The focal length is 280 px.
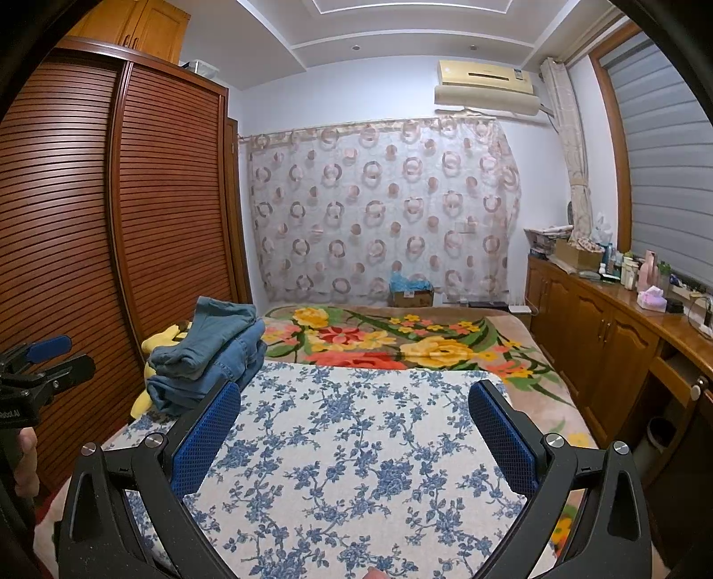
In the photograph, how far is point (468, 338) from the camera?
125.6 cm

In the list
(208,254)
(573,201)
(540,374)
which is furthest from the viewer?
(573,201)

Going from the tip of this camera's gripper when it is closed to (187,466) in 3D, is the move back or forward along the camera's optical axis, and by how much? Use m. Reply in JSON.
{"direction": "back", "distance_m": 0.065}

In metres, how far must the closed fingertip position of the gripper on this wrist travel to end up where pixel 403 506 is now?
0.256

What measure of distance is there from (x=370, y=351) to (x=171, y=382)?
2.964 ft

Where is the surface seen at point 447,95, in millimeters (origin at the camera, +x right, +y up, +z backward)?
(692, 1577, -1573)

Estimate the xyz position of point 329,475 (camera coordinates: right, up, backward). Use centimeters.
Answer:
(-3.6, -22.9, -32.4)

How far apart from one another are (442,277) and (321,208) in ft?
3.785

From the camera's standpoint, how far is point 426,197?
2.028m

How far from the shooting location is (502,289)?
210.2 cm

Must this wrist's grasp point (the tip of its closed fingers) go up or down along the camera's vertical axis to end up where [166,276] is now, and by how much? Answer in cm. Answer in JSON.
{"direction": "up", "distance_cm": 16.0}

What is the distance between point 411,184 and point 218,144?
1444 mm

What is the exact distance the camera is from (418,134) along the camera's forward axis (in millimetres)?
1859

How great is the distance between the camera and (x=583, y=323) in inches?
47.04

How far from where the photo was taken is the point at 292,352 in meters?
1.206

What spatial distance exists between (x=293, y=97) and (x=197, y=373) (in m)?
2.480

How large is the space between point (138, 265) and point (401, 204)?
185.4cm

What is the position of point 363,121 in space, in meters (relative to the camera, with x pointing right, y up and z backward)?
(0.062, 1.480, -1.902)

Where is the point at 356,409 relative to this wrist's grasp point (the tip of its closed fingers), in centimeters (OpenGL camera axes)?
(0.1, -14.2, -32.6)

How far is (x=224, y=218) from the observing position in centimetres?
137.1

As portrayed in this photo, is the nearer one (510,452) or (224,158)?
(510,452)

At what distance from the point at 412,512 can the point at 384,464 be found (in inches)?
3.46

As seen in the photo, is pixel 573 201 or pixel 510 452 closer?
pixel 510 452

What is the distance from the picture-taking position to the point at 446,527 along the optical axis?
0.754 feet

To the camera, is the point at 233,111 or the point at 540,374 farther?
the point at 233,111

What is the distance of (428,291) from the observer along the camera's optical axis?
2072 mm

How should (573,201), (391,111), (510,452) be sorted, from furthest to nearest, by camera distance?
1. (391,111)
2. (573,201)
3. (510,452)
